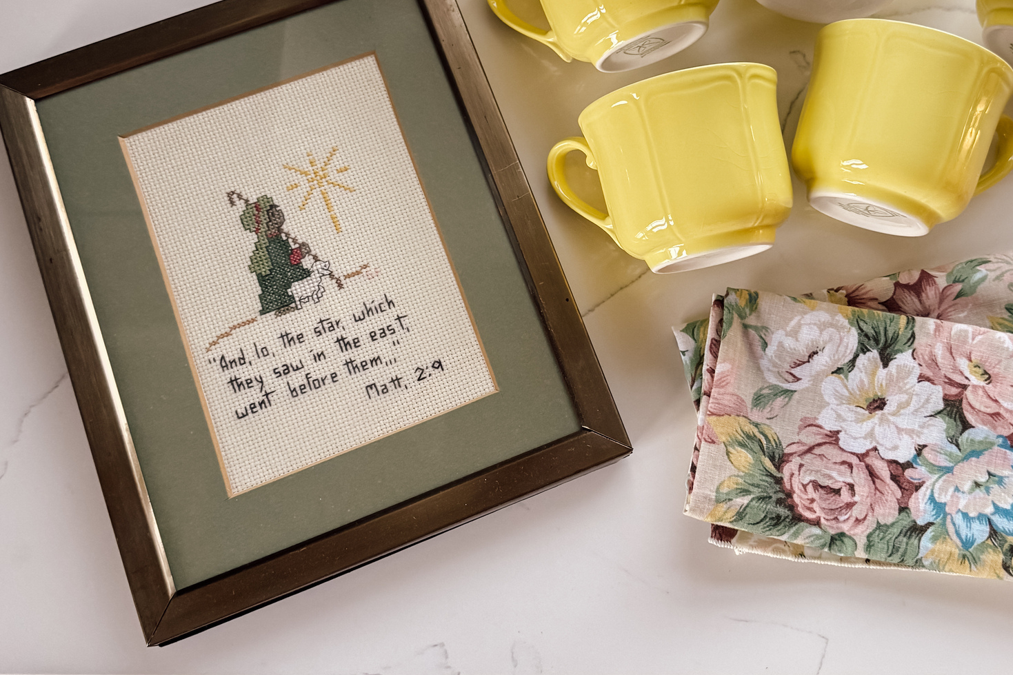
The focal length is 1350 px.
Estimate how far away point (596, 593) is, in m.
0.589
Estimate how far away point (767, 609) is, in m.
0.590
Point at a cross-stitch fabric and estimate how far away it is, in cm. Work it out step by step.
Position in the image: (306, 271)
Opposite edges: (254, 92), (356, 447)
Size in pixels = √((356 - 254)² + (447 - 92)²) = 369 px
Physical size ≈ 16.2 cm
Depth = focal length · physical size / size in pixels = 1350 · 16.2 / 369 = 59.3 cm
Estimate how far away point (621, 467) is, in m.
0.599
